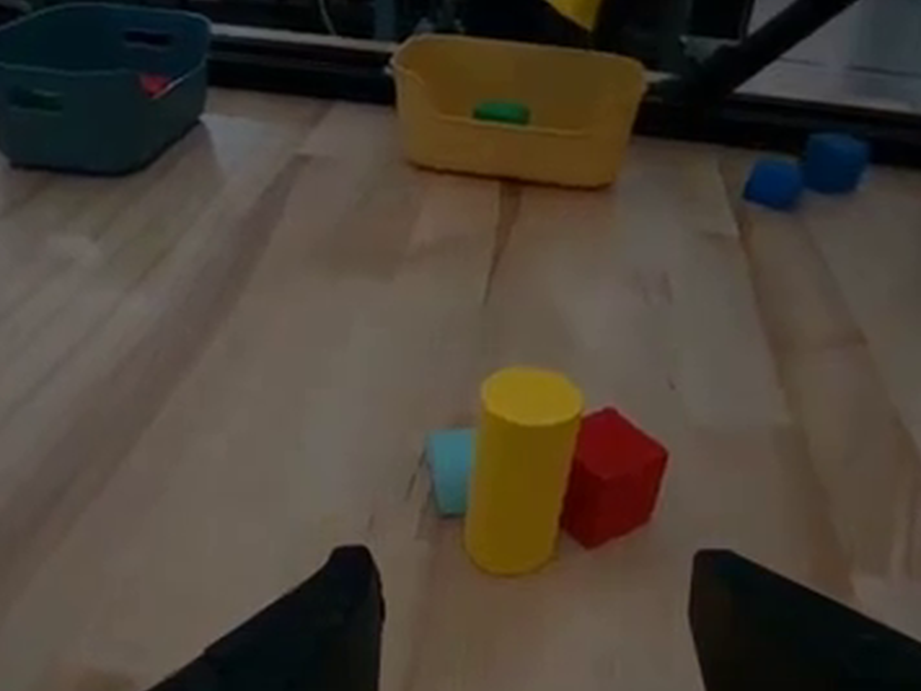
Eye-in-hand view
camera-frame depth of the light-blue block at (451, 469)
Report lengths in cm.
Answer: Looks like 27.7 cm.
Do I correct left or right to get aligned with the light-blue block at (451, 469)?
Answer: The light-blue block at (451, 469)? left.
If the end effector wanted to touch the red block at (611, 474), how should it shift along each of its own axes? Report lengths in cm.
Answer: You'd move 3.2 cm right, 3.9 cm down and 14.2 cm forward.
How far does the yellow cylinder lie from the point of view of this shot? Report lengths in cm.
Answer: 23.4 cm from the camera.
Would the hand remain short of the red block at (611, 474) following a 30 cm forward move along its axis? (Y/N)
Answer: N
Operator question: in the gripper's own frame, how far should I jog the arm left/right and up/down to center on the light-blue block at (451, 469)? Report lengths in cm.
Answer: Shift 1.7 cm left and 4.5 cm down.
